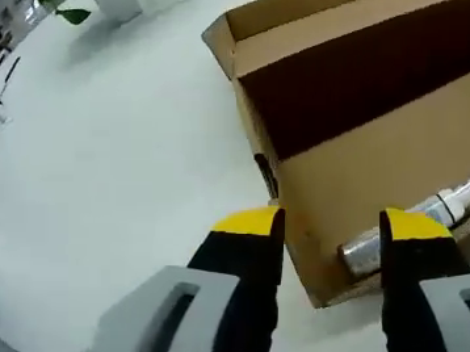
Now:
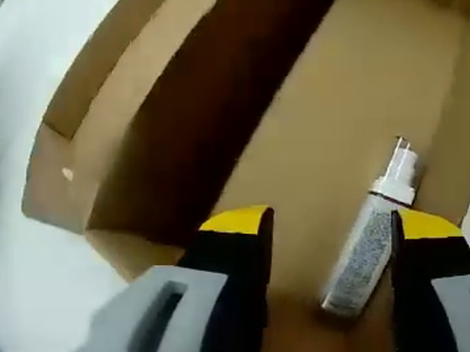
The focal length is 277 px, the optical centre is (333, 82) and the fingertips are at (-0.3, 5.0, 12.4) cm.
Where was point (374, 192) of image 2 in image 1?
[440, 197]
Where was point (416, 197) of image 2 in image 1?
[463, 219]
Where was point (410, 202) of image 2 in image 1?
[456, 219]
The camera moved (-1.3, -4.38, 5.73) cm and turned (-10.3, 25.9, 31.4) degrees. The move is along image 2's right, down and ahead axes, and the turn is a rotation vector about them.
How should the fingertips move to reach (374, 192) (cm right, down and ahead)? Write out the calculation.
In image 1: (440, 197)
Lens distortion: noticeable, but triangulation still works here
Without the rotation = (440, 197) rotated by (10.3, -25.9, -31.4) degrees = (339, 105)
Parallax in y = 105 − 192 = -87 px
Pixels from centre = 105 − 82 = 23 px
Depth = (focal length × move down − pixels from centre × move ahead) ÷ parallax = (277 × (-4.38) − 23 × 5.73) ÷ (-87) = (-1213.26 − 131.79) ÷ (-87) = -1345.05 ÷ (-87) = 15.5 cm
Right of the camera ≈ 2.5 cm
Down from the camera ≈ 6.5 cm
Offset = (right, down, depth) − fingertips = (2.5, 6.5, 15.5) − (-0.3, 5.0, 12.4) = (2.8, 1.5, 3.1) cm
Is that point where the fingertips would close? no
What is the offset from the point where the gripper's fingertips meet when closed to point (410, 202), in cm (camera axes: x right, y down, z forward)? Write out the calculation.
In image 1: (456, 219)
Lens distortion: noticeable, but triangulation still works here
Without the rotation = (456, 219) rotated by (10.3, -25.9, -31.4) degrees = (358, 112)
Parallax in y = 112 − 202 = -90 px
Pixels from centre = 112 − 82 = 30 px
Depth = (focal length × move down − pixels from centre × move ahead) ÷ parallax = (277 × (-4.38) − 30 × 5.73) ÷ (-90) = (-1213.26 − 171.9) ÷ (-90) = -1385.16 ÷ (-90) = 15.4 cm
Right of the camera ≈ 4.7 cm
Down from the camera ≈ 7.3 cm
Offset = (right, down, depth) − fingertips = (4.7, 7.3, 15.4) − (-0.3, 5.0, 12.4) = (5.0, 2.3, 3.0) cm
Is that point where the fingertips would close? no
